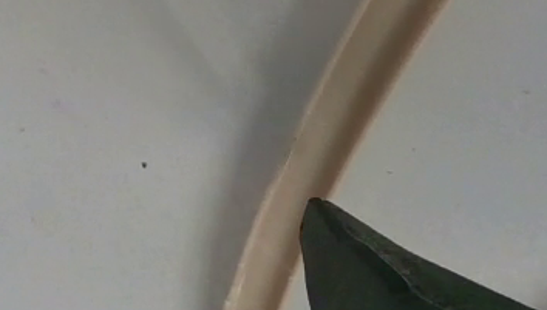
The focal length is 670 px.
### I want to know how far pixel (112, 221) is from the camera.
(a) 1205 millimeters
(b) 363 millimeters
(c) 199 millimeters
(d) 661 millimeters
c

### Is pixel (315, 247) nearer to the point the photo was taken from than pixel (22, 181)?
(a) Yes
(b) No
a

### How far off is pixel (382, 25) from whoever took this picture?
(a) 325 millimeters
(b) 1474 millimeters
(c) 692 millimeters
(d) 153 millimeters
d

